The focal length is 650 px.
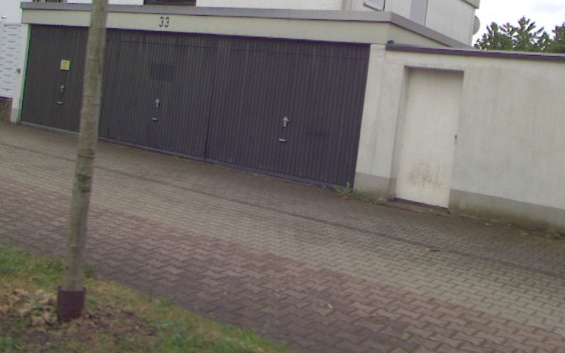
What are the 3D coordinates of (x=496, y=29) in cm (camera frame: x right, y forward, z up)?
(1484, 4339, 975)

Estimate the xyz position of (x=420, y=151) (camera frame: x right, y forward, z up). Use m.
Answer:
(2.13, 9.85, 0.37)

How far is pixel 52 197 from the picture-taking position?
7.58 meters

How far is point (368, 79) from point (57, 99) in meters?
8.06

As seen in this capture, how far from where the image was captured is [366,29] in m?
10.0

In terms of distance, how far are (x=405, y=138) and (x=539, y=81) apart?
2242mm

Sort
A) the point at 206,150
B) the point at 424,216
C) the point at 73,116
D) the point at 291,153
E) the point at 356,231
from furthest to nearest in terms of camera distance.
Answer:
1. the point at 73,116
2. the point at 206,150
3. the point at 291,153
4. the point at 424,216
5. the point at 356,231

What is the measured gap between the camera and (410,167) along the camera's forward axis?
9.96m

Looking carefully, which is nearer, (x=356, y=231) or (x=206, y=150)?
(x=356, y=231)

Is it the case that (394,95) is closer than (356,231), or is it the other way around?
(356,231)

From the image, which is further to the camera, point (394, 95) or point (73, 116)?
point (73, 116)

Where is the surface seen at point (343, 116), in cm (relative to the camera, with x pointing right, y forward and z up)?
(100, 1041, 94)

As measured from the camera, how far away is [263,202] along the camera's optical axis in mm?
8655

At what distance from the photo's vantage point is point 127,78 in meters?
13.5

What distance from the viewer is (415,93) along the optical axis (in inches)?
388

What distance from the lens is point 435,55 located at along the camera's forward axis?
30.9 feet

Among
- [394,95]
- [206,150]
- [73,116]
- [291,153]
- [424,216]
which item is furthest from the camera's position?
[73,116]

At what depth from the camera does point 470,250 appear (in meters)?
7.03

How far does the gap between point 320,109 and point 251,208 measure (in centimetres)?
311

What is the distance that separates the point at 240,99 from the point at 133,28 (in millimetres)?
3223

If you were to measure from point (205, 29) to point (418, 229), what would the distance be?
20.4 feet

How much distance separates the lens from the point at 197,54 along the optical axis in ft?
40.4

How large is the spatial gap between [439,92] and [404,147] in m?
0.99
